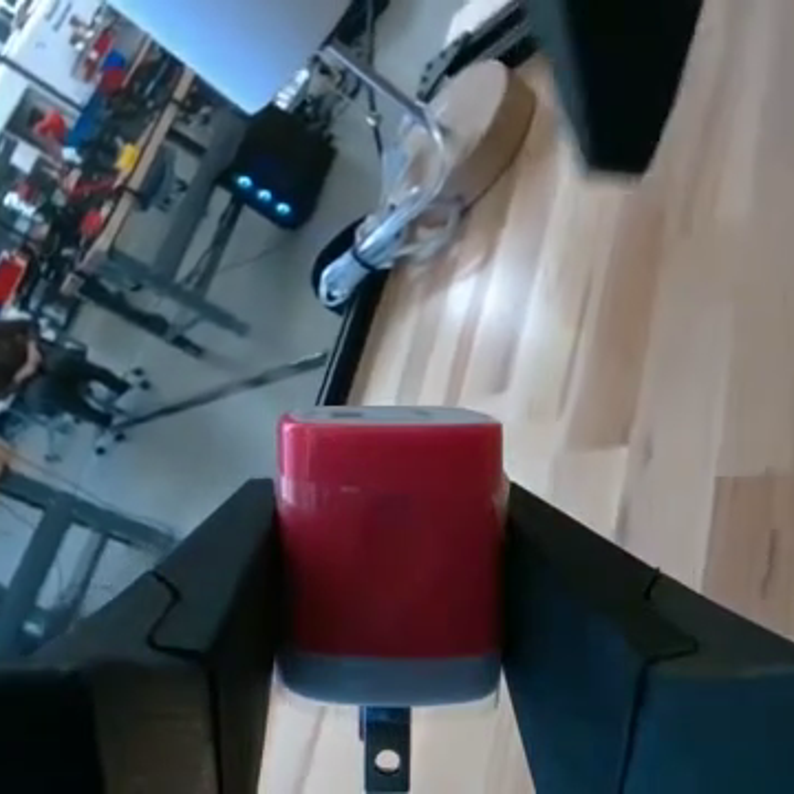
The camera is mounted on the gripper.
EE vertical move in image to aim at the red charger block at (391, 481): up
